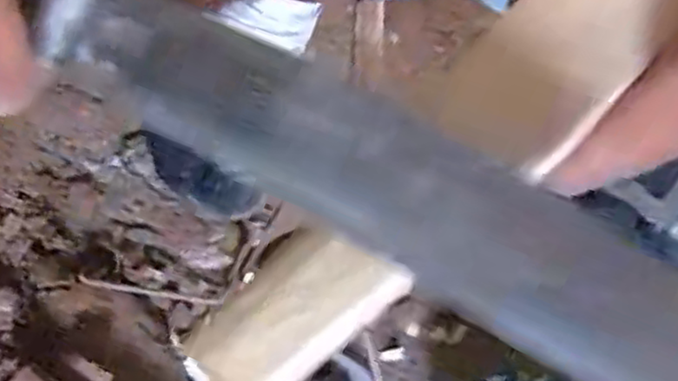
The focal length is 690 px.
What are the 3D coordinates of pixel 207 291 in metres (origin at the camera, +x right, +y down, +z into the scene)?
(-0.105, 0.080, 0.531)

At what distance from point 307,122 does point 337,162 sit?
0.012 meters

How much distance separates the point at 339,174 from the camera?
0.538ft

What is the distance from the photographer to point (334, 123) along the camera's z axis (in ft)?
0.542

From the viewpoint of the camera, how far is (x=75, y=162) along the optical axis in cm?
52.8

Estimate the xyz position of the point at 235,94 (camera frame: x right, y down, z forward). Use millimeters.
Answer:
(-27, -24, 173)

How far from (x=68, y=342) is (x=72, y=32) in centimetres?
33.7

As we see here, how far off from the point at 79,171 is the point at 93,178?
0.042 ft

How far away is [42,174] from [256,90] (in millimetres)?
401

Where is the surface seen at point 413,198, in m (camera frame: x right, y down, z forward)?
(0.014, 0.002, 0.157)

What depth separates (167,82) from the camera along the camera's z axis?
0.177 metres

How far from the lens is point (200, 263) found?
536 mm

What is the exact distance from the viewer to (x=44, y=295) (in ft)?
1.513

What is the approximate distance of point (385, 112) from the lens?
16.2cm

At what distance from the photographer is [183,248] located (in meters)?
0.538

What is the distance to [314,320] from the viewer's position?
0.167 m

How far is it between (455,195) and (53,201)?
0.435m
